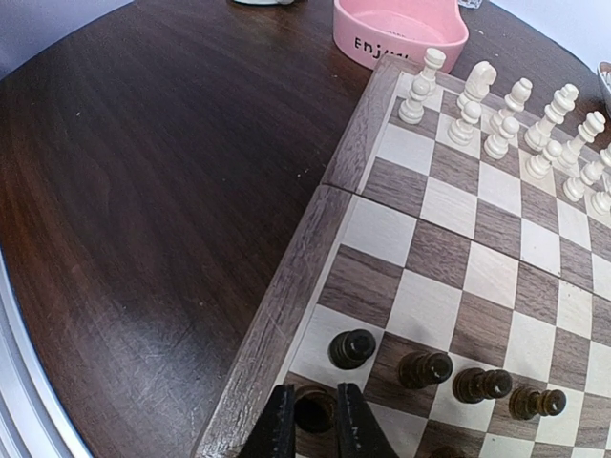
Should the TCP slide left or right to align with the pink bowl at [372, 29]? Right
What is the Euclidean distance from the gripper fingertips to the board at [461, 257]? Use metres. 0.097 metres
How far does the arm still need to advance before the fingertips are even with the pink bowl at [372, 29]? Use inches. 7.7 inches
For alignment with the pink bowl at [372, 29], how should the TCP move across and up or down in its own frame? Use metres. Right by 0.046 metres, up by 0.140 metres
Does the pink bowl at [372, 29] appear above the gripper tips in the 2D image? Yes
